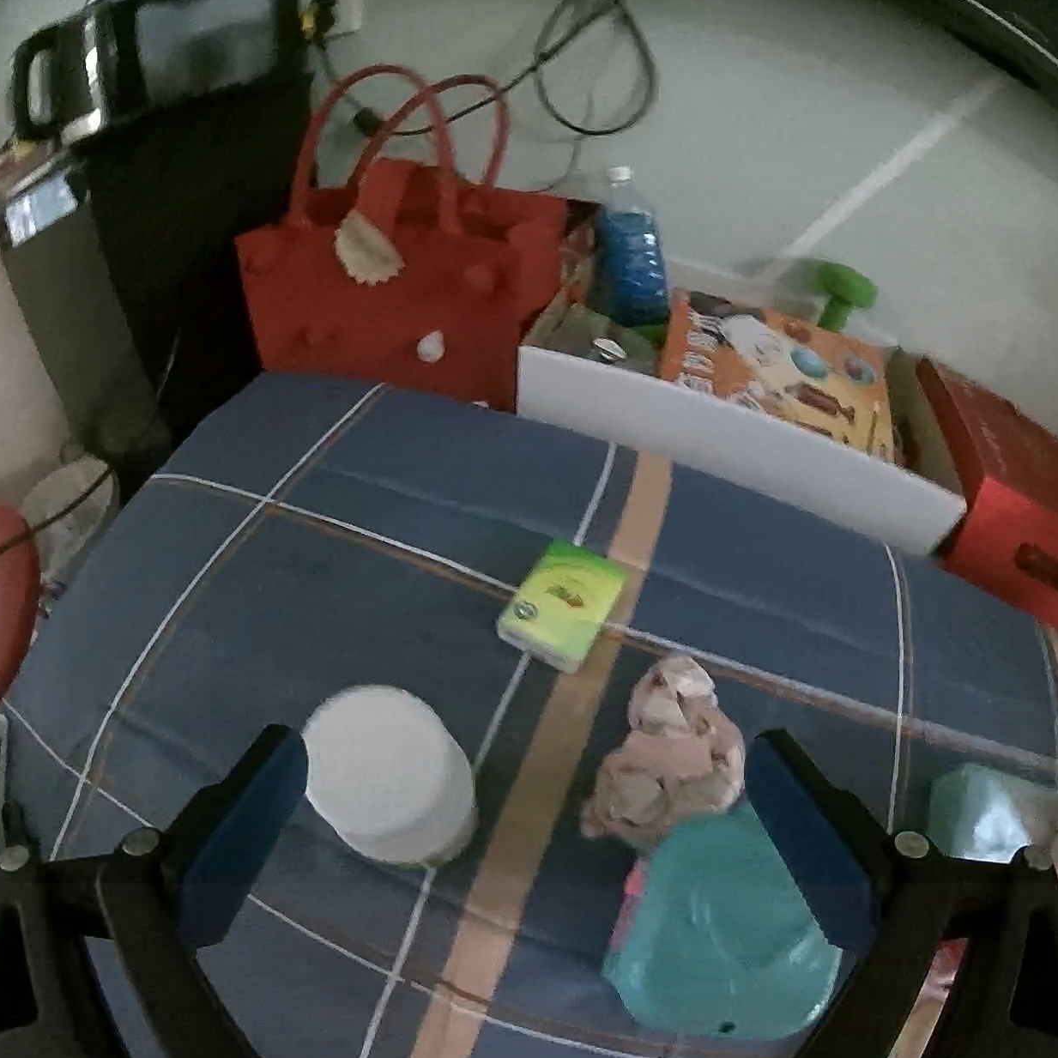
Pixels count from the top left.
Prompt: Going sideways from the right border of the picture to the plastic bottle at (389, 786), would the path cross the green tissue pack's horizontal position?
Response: yes

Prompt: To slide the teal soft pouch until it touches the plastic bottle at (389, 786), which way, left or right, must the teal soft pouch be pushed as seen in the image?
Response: left

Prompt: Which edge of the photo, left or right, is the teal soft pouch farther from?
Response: left

